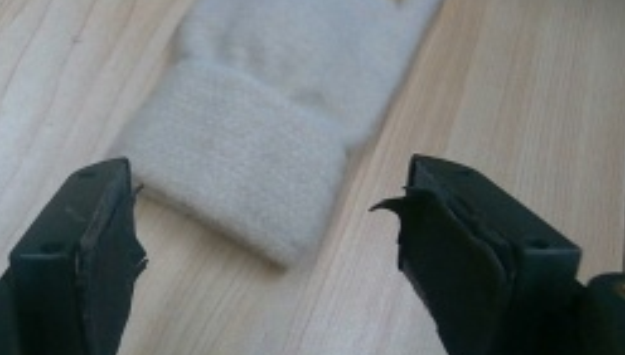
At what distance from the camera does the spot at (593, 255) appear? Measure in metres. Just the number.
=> 0.234
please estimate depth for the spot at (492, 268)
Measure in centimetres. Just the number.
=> 8.2
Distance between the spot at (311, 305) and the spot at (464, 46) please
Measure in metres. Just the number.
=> 0.155
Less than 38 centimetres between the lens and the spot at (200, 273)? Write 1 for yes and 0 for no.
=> 1
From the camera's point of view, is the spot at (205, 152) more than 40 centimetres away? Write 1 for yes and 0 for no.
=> 0
